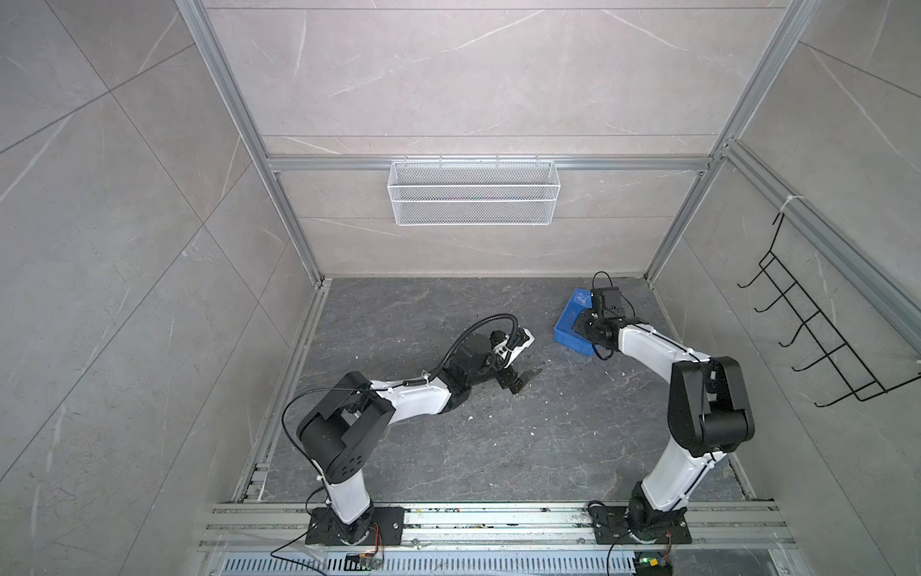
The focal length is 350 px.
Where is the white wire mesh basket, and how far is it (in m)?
(520, 198), 0.900 m
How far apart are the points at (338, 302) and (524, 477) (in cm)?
78.1
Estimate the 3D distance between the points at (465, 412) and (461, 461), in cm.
12.3
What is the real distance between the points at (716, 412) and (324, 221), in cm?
108.8
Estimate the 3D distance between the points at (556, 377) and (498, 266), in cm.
45.0
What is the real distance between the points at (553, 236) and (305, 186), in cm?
77.0
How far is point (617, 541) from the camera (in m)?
0.68
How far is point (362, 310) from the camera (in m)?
1.14
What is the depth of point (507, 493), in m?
0.80
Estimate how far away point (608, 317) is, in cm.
77.2
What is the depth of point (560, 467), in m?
0.83
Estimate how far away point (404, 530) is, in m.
0.75
